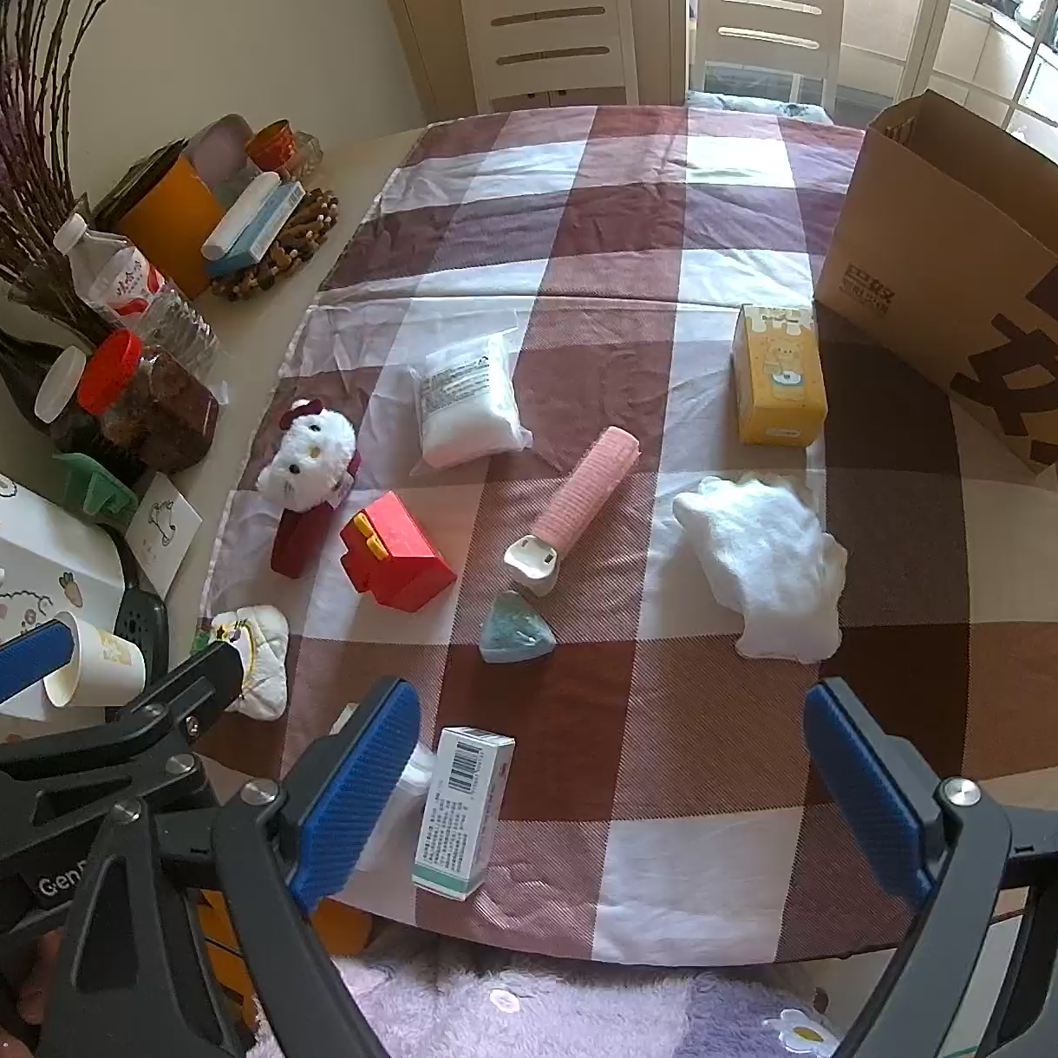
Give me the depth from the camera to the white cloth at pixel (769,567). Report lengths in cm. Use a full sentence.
The range from the camera to the white cloth at pixel (769,567) is 26.4 centimetres.
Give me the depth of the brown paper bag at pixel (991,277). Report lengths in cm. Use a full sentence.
The range from the camera to the brown paper bag at pixel (991,277) is 22.4 centimetres.
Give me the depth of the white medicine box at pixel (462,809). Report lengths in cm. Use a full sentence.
The range from the camera to the white medicine box at pixel (462,809) is 23.5 centimetres.
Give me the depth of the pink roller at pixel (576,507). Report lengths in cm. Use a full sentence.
The range from the camera to the pink roller at pixel (576,507) is 29.6 centimetres.
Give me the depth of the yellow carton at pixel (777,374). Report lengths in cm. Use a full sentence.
The range from the camera to the yellow carton at pixel (777,374) is 29.4 centimetres.
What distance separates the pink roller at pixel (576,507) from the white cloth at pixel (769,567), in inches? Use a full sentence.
Going straight from the pink roller at pixel (576,507) to the white cloth at pixel (769,567) covers 4.3 inches.
